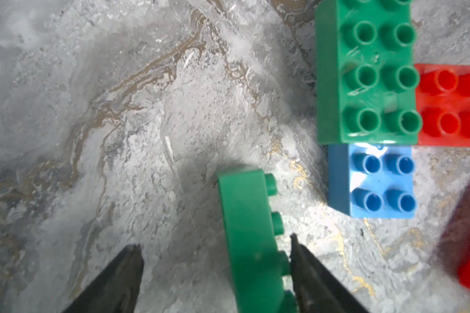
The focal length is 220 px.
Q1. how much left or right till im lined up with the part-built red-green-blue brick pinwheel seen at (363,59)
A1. From here, 6.4 centimetres right.

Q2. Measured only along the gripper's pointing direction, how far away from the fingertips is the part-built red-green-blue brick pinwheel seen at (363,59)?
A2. 3.6 centimetres more.

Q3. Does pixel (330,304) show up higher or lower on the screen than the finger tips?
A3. In the frame, pixel (330,304) appears lower than the finger tips.

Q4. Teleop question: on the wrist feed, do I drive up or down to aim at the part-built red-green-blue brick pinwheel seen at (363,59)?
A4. Go up.

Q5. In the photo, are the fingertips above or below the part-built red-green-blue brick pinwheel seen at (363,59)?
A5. The fingertips appear below the part-built red-green-blue brick pinwheel seen at (363,59) in the photo.

